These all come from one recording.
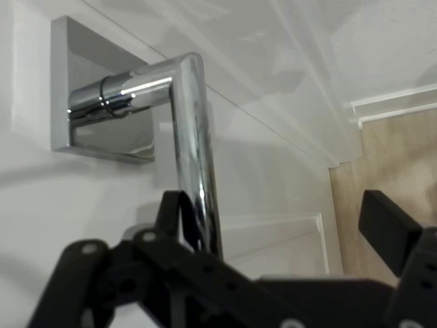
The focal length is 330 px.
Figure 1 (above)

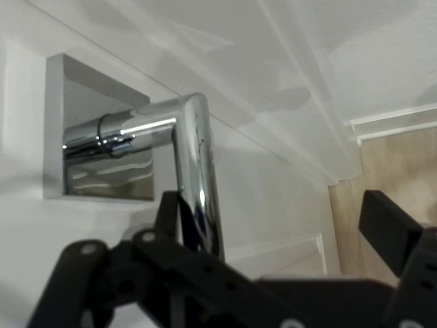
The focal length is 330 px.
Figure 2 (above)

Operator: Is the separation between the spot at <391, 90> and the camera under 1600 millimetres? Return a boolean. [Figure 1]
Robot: true
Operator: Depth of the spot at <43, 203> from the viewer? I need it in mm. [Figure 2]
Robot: 150
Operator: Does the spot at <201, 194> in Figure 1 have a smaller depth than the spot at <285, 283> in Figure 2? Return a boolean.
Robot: false
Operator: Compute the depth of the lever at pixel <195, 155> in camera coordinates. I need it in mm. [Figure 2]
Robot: 150
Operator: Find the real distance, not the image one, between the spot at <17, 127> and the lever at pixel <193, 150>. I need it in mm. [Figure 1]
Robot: 80
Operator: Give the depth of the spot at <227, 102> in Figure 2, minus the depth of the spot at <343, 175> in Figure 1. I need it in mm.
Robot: -700
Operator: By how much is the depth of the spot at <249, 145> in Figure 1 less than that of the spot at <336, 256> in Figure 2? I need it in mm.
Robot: 500
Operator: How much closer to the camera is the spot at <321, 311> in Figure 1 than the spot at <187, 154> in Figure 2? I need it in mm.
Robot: 65
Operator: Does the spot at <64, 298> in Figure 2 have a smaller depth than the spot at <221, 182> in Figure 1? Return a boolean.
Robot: true
